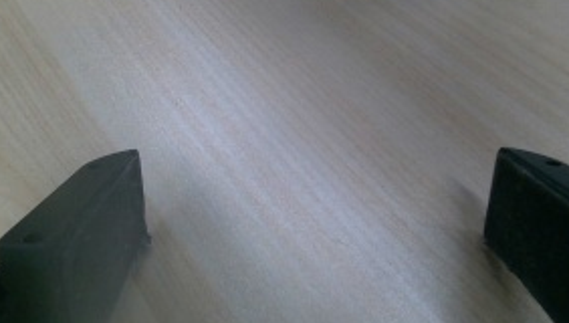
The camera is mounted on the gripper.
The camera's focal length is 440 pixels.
Operator: Would the surface at (563, 21) be farther from the viewpoint than the surface at (511, 275)? Reply YES or NO.
Robot: YES.
Operator: depth of the surface at (291, 231)
Tell me briefly.
Robot: 0.104m.
Operator: Distance of the surface at (152, 37) from camera < 0.2m? Reply YES or NO.
Robot: YES.
Operator: What depth would a depth sensor at the camera report for the surface at (565, 49)? Tell me briefly.
Robot: Roughly 0.129m.
Operator: The surface at (152, 65) — depth? Answer in a sentence.
Robot: It's roughly 0.126m from the lens.
Operator: What's the distance from my viewpoint to the surface at (368, 17)? Tell me briefly.
Robot: About 0.135m from the camera.
